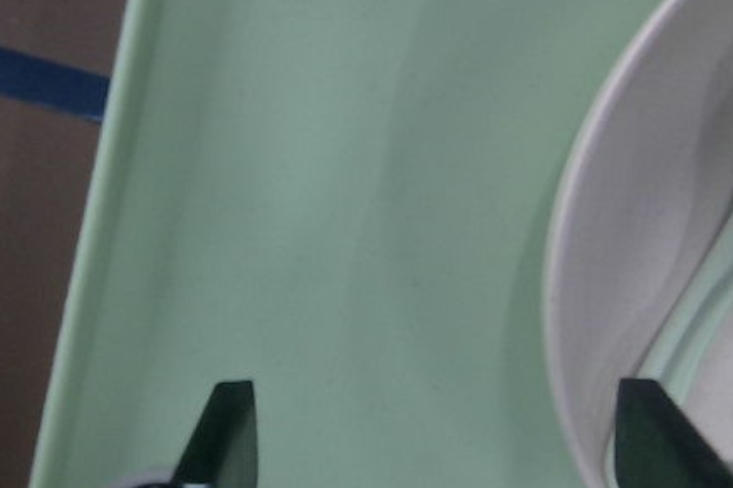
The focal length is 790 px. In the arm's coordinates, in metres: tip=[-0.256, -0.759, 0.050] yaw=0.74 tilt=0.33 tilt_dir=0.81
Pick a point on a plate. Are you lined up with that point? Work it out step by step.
Plate: at (665, 146)
Spot straight below the gripper: (374, 355)
Gap right in the picture ≈ 0.080 m
Gap up in the picture ≈ 0.050 m
Picture right, in the arm's axes = (cos(yaw), sin(yaw)) = (cos(0.74), sin(0.74)) = (0.738, 0.674)
Picture up, in the arm's axes = (-sin(yaw), cos(yaw)) = (-0.674, 0.738)
Move = gap right × picture right + gap up × picture up = 0.080 × (0.738, 0.674) + 0.050 × (-0.674, 0.738) = (0.025, 0.091) m
Target = tip + move = (-0.256, -0.759) + (0.025, 0.091) = (-0.231, -0.668) m
Length of the move = √(0.025² + 0.091²) = 0.094 m
Lined up (within 0.02 m)? 0.094 ≥ 0.02, so no
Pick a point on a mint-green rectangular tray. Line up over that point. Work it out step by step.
Mint-green rectangular tray: at (378, 25)
Spot straight below the gripper: (374, 355)
Gap right in the picture ≈ 0.001 m
Gap up in the picture ≈ 0.081 m
Picture right, in the arm's axes = (cos(yaw), sin(yaw)) = (cos(0.74), sin(0.74)) = (0.738, 0.674)
Picture up, in the arm's axes = (-sin(yaw), cos(yaw)) = (-0.674, 0.738)
Move = gap right × picture right + gap up × picture up = 0.001 × (0.738, 0.674) + 0.081 × (-0.674, 0.738) = (-0.054, 0.060) m
Target = tip + move = (-0.256, -0.759) + (-0.054, 0.060) = (-0.310, -0.699) m
Length of the move = √((-0.054)² + 0.060²) = 0.081 m
Lined up to begin with (within 0.02 m)? 0.081 ≥ 0.02, so no
